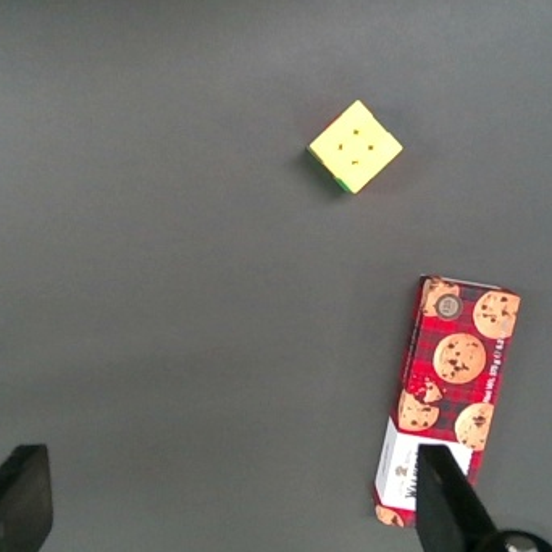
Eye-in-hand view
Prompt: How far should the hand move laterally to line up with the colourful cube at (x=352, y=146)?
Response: Right: 3.2 in

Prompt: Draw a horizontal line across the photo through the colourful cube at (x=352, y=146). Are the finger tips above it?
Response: No

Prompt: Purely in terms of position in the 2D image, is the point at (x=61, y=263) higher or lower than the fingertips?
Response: Higher

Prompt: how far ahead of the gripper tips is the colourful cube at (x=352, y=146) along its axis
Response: ~15.1 in

